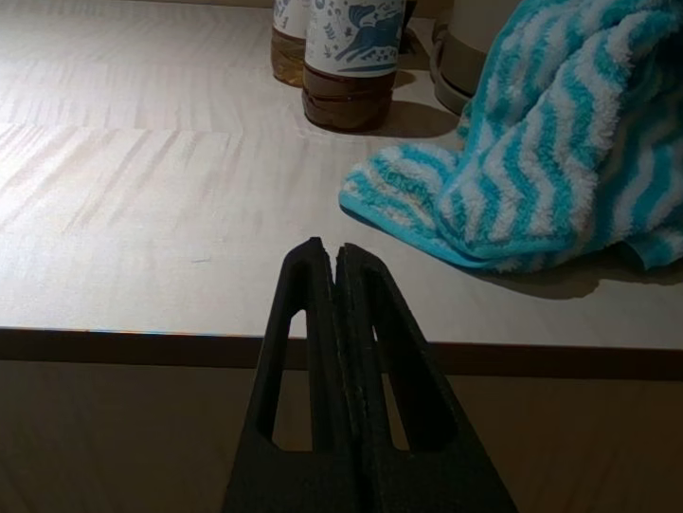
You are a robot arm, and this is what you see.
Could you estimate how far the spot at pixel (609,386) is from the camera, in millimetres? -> Roughly 294 millimetres from the viewpoint.
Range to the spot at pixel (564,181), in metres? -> The depth is 0.298 metres.
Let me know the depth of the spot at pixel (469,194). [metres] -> Maybe 0.311 metres.
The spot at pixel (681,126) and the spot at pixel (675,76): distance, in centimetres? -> I get 2.5 centimetres.
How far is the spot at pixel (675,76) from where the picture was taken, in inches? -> Close to 12.5 inches.
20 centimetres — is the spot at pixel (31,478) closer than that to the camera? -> No.
